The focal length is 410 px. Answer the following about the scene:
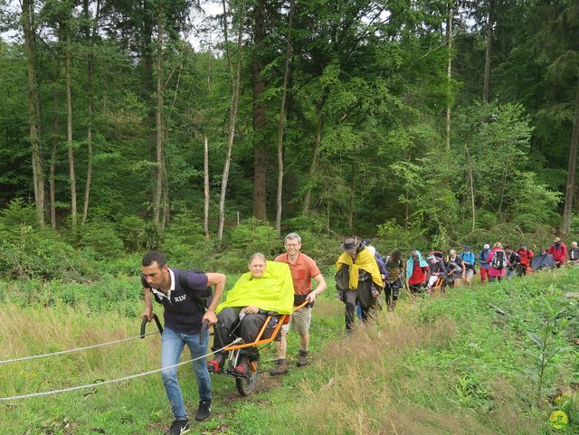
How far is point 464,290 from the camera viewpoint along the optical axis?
10414mm

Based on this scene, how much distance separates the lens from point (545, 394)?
10.3 feet

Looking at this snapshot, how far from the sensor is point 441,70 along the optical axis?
2088 cm

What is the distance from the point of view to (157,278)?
4.02 m

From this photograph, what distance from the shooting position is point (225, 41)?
772 inches

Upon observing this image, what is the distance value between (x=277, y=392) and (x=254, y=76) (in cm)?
1835

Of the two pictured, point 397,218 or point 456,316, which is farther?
point 397,218

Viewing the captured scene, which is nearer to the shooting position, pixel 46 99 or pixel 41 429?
pixel 41 429

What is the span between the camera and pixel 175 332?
4.42 meters

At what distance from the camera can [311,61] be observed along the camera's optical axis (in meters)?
20.6

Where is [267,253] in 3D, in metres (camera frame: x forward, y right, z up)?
(17.19, -0.93, -1.53)

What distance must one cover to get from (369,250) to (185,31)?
794 inches

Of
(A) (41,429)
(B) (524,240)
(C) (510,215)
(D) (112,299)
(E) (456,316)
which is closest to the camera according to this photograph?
(A) (41,429)

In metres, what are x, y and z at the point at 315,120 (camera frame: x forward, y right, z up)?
(21.78, 1.38, 5.17)

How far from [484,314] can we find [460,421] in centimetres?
376

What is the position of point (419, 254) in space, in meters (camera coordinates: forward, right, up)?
(10.46, 3.33, -0.95)

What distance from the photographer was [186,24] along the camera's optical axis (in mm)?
22719

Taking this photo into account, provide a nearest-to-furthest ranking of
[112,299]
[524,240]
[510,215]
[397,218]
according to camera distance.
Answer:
1. [112,299]
2. [524,240]
3. [510,215]
4. [397,218]

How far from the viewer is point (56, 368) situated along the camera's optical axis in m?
5.77

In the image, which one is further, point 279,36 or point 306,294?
point 279,36

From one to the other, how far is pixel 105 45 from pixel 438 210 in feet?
60.4

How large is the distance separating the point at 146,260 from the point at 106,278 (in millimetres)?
10959

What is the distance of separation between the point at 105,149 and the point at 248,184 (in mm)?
9363
